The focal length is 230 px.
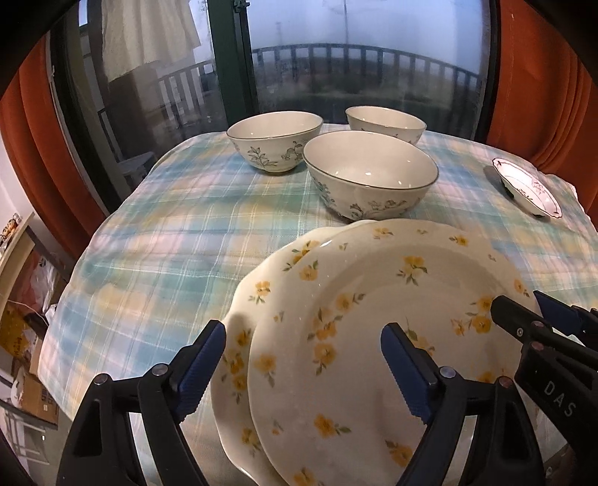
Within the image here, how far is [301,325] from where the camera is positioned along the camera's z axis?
13.0cm

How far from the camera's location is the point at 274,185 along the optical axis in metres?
0.279

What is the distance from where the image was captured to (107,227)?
0.262m

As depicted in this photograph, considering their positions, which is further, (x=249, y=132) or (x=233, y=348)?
(x=249, y=132)

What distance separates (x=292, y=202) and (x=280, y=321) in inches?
6.32

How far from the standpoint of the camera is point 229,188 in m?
0.283

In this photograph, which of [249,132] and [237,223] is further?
[249,132]

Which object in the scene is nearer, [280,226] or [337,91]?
[280,226]

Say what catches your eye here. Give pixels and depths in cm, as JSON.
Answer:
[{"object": "top plate", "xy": [378, 318], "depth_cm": 14.7}, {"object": "scalloped plate", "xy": [239, 337], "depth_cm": 13.1}]

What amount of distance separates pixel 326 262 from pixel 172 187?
291mm

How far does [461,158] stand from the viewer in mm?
339

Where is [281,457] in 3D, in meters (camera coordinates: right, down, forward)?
(-0.009, 0.091, 0.077)

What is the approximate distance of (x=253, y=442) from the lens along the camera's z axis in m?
0.092

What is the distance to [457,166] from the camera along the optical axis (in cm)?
31.6

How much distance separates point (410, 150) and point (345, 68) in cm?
47.2

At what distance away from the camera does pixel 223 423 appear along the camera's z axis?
9.1 centimetres

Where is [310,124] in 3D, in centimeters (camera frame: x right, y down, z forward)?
(1.2, -18.8, 27.7)

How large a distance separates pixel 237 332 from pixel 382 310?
3.81 inches
